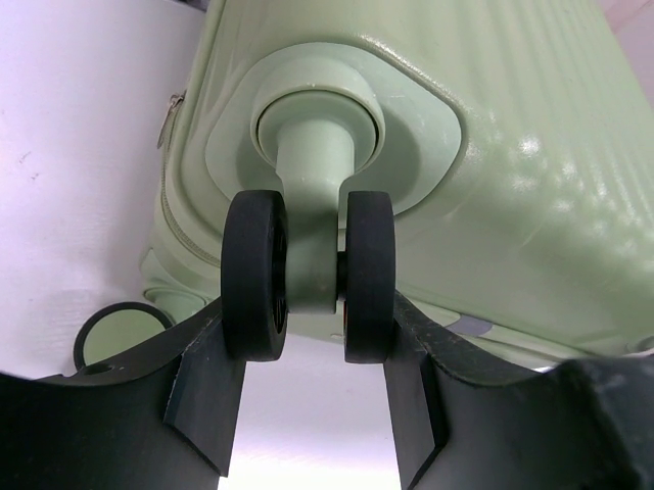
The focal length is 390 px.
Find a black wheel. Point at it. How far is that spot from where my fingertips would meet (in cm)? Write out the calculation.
Where the fingertips would meet: at (311, 292), depth ≈ 14.9 cm
Black wheel: at (252, 260), depth ≈ 10.6 cm
Forward = object depth − fingertip depth = 10.6 − 14.9 = -4.3 cm
Right of the fingertips ≈ -1.4 cm
Down from the fingertips ≈ -1.3 cm
Total distance = √(forward² + right² + down²) = √((-4.3)² + (-1.4)² + (-1.3)²) = 4.7 cm
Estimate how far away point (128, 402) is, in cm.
5.9
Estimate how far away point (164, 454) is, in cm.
7.2
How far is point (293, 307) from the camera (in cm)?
11.7
